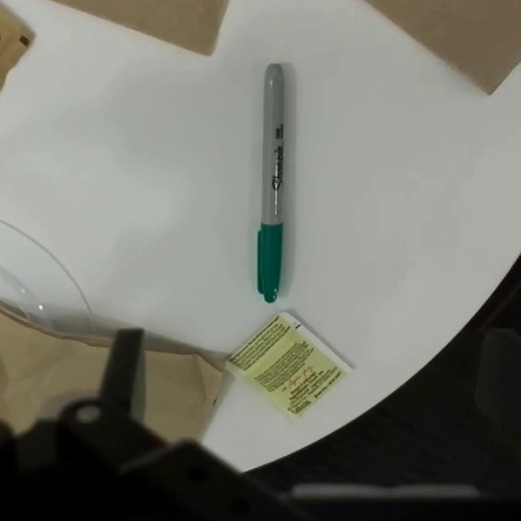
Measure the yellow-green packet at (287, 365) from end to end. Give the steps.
Real size ≈ 5.0 cm
Edge pixels: (262, 391), (316, 337)
Size in pixels = √((316 - 262)² + (391 - 337)²) = 76 px
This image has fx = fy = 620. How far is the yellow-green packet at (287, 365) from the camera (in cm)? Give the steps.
Distance from the camera = focal length · real size / size in pixels = 620 · 5.0 / 76 = 40.8 cm
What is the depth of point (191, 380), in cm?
39.3
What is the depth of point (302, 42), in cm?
32.2
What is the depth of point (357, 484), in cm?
136.8
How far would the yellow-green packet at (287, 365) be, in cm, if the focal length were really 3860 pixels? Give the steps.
Distance from the camera = focal length · real size / size in pixels = 3860 · 5.0 / 76 = 253.9 cm
